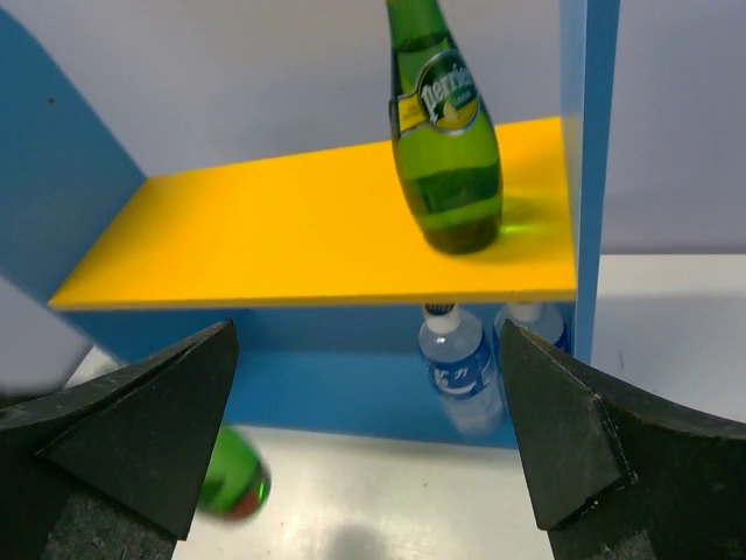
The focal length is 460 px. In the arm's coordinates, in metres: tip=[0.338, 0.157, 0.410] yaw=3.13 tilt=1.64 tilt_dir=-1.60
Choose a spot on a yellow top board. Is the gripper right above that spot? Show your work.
Yellow top board: pixel (315, 228)
Where the gripper would land: below the picture
Error right in the picture ≈ -0.096 m
Error up in the picture ≈ 0.220 m
Picture right, in the arm's axes = (cos(yaw), sin(yaw)) = (cos(3.13), sin(3.13)) = (-1.000, 0.012)
Picture up, in the arm's axes = (-sin(yaw), cos(yaw)) = (-0.012, -1.000)
Move = error right · picture right + error up · picture up = -0.096 · (-1.000, 0.012) + 0.220 · (-0.012, -1.000) = (0.093, -0.221) m
Target = tip + move = (0.338, 0.157) + (0.093, -0.221) = (0.431, -0.064) m
Distance to move = √(0.093² + (-0.221)²) = 0.240 m
Lined up (within 0.02 m)? 0.240 ≥ 0.02, so no
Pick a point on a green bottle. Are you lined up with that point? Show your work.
Green bottle: pixel (234, 492)
Where the gripper would land: below the picture
Error right in the picture ≈ -0.187 m
Error up in the picture ≈ 0.037 m
Picture right, in the arm's axes = (cos(yaw), sin(yaw)) = (cos(3.13), sin(3.13)) = (-1.000, 0.012)
Picture up, in the arm's axes = (-sin(yaw), cos(yaw)) = (-0.012, -1.000)
Move = error right · picture right + error up · picture up = -0.187 · (-1.000, 0.012) + 0.037 · (-0.012, -1.000) = (0.187, -0.039) m
Target = tip + move = (0.338, 0.157) + (0.187, -0.039) = (0.525, 0.118) m
Distance to move = √(0.187² + (-0.039)²) = 0.191 m
Lined up (within 0.02 m)? 0.191 ≥ 0.02, so no
